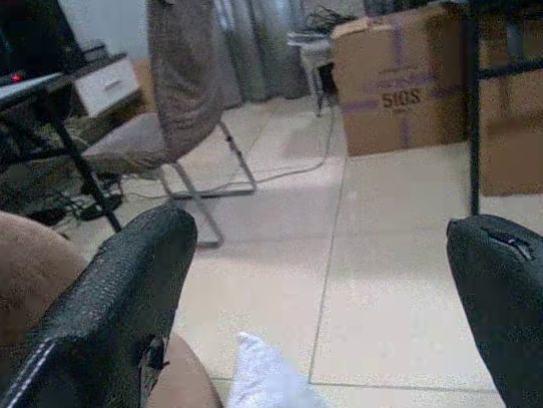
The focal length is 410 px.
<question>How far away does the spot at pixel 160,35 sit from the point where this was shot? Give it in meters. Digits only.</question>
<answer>1.151</answer>
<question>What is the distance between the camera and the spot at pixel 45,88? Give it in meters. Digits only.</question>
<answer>1.276</answer>
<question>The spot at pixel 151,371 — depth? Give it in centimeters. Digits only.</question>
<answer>7.6</answer>
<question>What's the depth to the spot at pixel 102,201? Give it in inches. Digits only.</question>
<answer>58.2</answer>
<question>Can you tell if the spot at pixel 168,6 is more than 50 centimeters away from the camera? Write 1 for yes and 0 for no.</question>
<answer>1</answer>
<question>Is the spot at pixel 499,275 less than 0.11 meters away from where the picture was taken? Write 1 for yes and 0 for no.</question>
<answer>1</answer>
